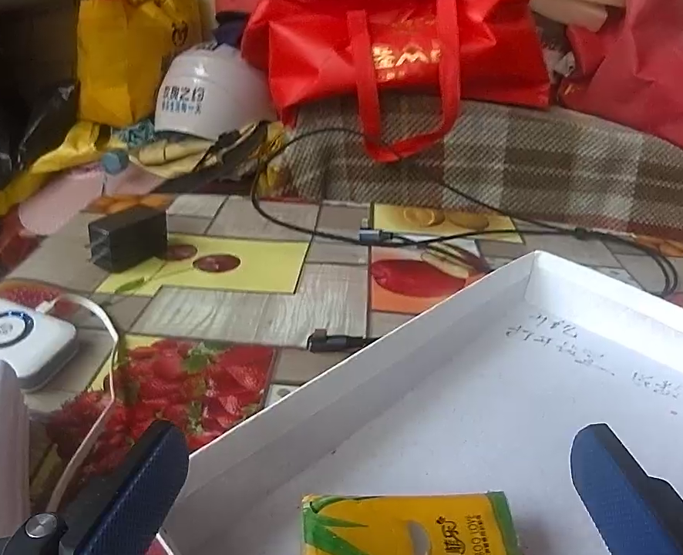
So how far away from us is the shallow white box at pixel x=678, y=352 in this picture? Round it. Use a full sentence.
Relative to the camera, the shallow white box at pixel x=678, y=352 sits at a depth of 25 centimeters.
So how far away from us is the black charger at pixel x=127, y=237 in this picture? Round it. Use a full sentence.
Relative to the camera, the black charger at pixel x=127, y=237 sits at a depth of 36 centimeters.
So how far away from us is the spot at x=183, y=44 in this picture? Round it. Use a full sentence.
Relative to the camera, the spot at x=183, y=44 sits at a depth of 72 centimeters.
